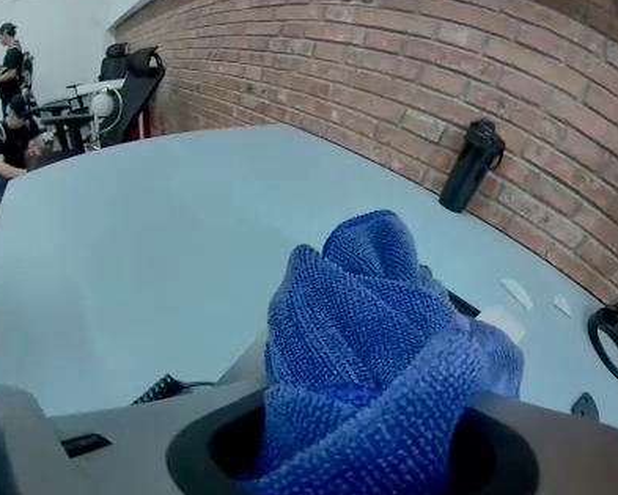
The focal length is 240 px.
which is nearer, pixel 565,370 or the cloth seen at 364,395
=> The cloth seen at 364,395, I think.
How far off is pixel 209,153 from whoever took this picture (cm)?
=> 49.8 cm from the camera.
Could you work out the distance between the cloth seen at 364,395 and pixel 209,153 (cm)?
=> Just about 55.4 cm.
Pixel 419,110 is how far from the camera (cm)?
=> I'd say 50.6 cm.
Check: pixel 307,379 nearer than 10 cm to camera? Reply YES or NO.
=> YES.
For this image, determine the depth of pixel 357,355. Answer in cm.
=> Approximately 7.0 cm.
